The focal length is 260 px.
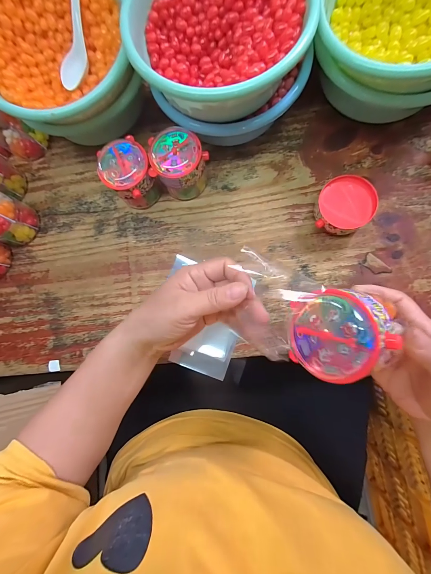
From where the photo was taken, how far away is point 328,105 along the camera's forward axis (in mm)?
358

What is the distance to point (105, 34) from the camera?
0.967 ft

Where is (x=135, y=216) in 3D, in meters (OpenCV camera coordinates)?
(-0.118, -0.104, 0.378)

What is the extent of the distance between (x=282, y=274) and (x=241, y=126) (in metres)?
0.193

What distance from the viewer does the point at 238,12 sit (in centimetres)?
27.5

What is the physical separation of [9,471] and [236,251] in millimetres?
330

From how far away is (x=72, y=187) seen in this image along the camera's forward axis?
0.390m

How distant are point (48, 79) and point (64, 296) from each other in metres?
0.277

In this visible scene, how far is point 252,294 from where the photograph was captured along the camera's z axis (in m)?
0.221

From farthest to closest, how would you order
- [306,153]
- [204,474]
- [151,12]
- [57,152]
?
[57,152] → [306,153] → [151,12] → [204,474]

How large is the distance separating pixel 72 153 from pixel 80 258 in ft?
0.539

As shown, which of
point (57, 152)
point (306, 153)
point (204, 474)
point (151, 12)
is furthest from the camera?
point (57, 152)

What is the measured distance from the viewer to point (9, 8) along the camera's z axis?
0.277m

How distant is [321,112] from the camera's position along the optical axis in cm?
36.0

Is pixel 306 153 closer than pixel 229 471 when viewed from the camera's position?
No

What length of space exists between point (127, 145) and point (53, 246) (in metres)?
0.189

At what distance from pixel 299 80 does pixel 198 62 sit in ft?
0.394

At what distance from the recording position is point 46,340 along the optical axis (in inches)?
14.69

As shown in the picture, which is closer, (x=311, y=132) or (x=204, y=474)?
(x=204, y=474)

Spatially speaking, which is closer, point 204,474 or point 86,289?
point 204,474

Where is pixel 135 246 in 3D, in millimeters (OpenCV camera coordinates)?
(-116, -60, 375)

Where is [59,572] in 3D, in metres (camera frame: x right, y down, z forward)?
(-0.094, 0.172, 0.155)

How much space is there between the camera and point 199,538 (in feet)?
0.577
